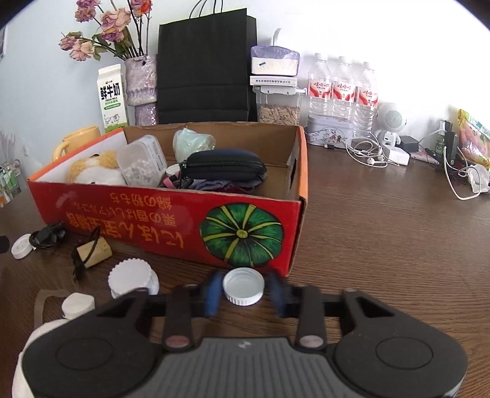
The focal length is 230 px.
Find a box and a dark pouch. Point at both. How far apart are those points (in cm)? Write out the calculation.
Box: pixel (215, 228), depth ~ 15.7 cm
Dark pouch: pixel (230, 165), depth ~ 18.7 cm
Gap across the image ~ 5.3 cm
Depth gap = 18.7 - 15.7 = 3.0 cm
Distance = sqrt(gap across the image**2 + depth gap**2) = sqrt(5.3**2 + 3.0**2) = 6.1 cm
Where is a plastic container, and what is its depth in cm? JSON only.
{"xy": [318, 75], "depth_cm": 46.2}
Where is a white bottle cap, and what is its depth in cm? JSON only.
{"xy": [242, 283], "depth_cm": 16.0}
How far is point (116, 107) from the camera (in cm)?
50.9
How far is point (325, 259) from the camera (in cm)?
19.2
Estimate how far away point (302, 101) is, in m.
0.444
